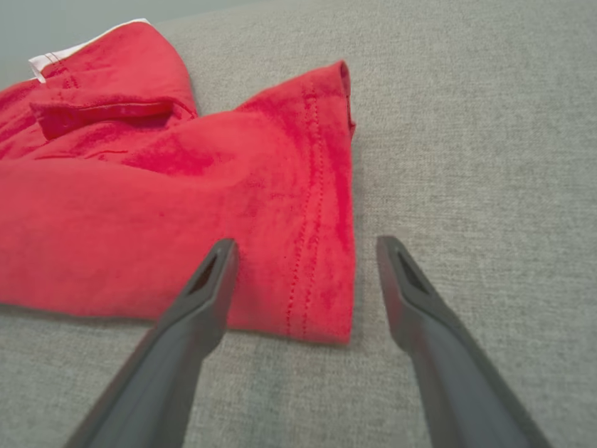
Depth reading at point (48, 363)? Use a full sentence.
Point (48, 363) has a depth from the camera of 14 centimeters.

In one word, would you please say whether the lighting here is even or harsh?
Even

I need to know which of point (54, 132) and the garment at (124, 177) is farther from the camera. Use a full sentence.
Of the two, point (54, 132) and the garment at (124, 177), the farther is point (54, 132).

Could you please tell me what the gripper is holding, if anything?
Nothing, its fingers are open

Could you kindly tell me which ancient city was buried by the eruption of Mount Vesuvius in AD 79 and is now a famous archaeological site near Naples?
Pompeii

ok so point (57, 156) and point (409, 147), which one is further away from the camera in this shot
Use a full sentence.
Of point (57, 156) and point (409, 147), the more remote from the camera is point (57, 156).

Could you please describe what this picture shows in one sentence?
A red piece of fabric with stitched edges lies partly folded on a grey textured surface, with two dark gripper fingers in the foreground.

